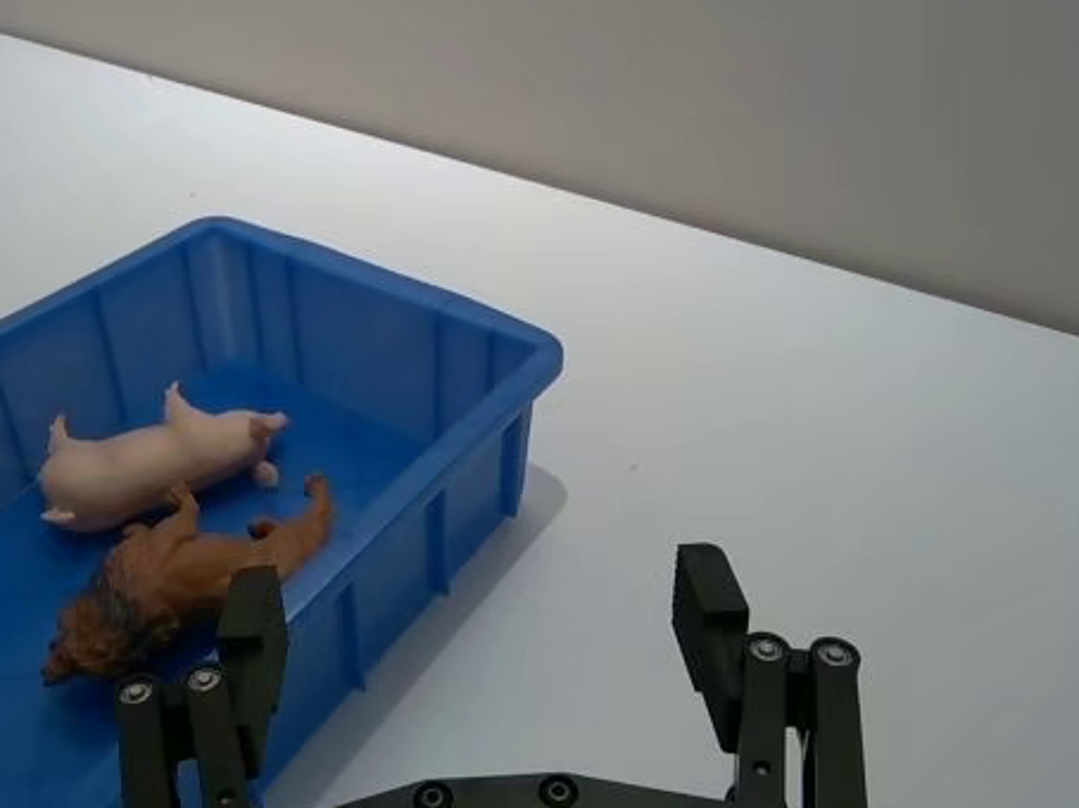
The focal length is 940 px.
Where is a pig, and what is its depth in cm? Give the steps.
Pixel: (101, 483)
Opposite edges: (39, 481), (285, 419)
Apparent size = sqrt((285 - 39)^2 + (481 - 419)^2) = 254 px
Real size ≈ 9.1 cm
Depth = focal length * real size / apparent size = 940 * 9.1 / 254 = 33.7 cm
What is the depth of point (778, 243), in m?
0.554
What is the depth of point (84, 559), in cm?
33.5
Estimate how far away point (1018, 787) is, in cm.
27.4
